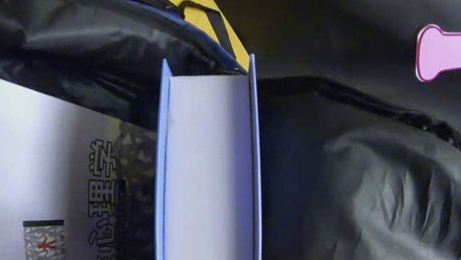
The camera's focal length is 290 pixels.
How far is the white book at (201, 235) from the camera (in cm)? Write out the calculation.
Real span ≈ 4.1 cm
Edge pixels: (156, 236), (258, 235)
Span in the image = √((258 - 156)² + (236 - 235)²) = 102 px
Depth = focal length × real span / span in the image = 290 × 4.1 / 102 = 11.7 cm
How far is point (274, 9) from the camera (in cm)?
41.3
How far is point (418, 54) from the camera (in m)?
0.400
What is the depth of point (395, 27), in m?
0.367
